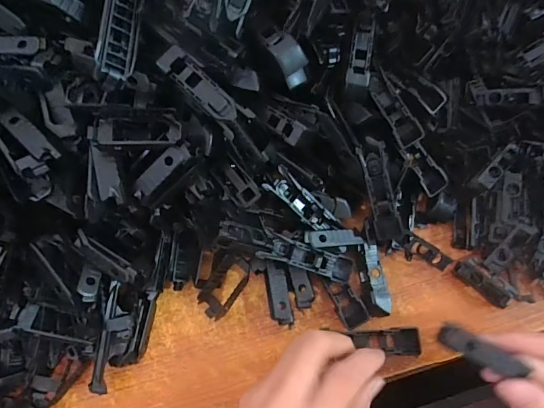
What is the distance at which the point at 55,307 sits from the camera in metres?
0.271

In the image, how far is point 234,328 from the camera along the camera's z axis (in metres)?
0.288

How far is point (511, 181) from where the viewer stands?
265 mm

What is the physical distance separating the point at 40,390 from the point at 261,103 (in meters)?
0.247

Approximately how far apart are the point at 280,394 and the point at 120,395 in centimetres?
13.8

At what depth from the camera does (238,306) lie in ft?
0.962

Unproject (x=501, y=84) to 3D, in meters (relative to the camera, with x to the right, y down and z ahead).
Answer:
(0.175, -0.091, 0.289)

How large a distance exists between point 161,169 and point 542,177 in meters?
0.254

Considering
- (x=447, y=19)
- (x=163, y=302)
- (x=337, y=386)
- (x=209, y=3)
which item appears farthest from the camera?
(x=163, y=302)

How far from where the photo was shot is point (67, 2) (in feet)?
0.789

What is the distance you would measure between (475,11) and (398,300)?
0.214 m

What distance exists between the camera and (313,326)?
283mm

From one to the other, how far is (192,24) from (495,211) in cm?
23.5

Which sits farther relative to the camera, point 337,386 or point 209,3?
point 209,3

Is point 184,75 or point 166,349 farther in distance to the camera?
point 166,349

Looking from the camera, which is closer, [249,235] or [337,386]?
[337,386]

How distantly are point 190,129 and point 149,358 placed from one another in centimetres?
16.6

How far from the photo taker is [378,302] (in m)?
0.267

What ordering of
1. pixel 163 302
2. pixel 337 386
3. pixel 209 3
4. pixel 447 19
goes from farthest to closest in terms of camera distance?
1. pixel 163 302
2. pixel 447 19
3. pixel 209 3
4. pixel 337 386

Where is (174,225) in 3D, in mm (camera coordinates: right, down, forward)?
(-66, 15, 270)

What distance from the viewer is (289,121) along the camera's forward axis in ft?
0.870

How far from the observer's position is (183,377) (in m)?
0.282

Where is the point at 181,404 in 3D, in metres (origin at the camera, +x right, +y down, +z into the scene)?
(-0.063, 0.140, 0.276)
